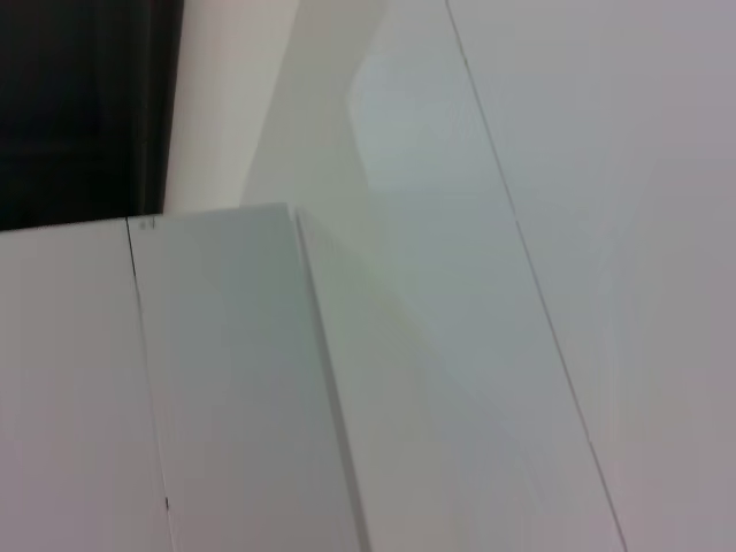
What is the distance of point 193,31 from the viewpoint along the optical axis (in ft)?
7.205

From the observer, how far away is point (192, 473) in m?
1.307

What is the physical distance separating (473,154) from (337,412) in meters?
0.736

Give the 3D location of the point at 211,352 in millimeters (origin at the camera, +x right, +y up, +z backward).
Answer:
(-328, -147, -1389)

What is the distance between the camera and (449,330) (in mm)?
935

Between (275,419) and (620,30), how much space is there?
1.002 meters

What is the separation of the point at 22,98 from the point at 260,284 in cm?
268.2

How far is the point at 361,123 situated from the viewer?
111.0cm

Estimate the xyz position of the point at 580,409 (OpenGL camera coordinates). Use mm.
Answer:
(206, -133, -707)

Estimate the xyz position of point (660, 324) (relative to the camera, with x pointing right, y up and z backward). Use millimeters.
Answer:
(243, -39, -598)

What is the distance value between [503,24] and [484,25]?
0.118 ft

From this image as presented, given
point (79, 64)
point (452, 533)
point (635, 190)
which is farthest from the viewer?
point (79, 64)

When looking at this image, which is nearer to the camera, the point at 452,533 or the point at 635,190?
the point at 635,190

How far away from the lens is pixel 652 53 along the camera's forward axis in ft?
1.867

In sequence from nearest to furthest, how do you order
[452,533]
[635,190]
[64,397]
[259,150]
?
1. [635,190]
2. [452,533]
3. [64,397]
4. [259,150]

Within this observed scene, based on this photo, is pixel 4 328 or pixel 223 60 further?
pixel 223 60

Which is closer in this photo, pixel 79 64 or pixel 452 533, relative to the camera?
pixel 452 533

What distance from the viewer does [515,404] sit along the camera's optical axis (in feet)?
2.663

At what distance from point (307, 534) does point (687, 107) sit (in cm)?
105.3

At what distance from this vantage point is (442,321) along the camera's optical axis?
37.36 inches

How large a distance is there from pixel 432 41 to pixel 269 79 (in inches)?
28.79

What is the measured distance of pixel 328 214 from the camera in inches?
51.49

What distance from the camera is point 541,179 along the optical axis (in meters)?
0.717
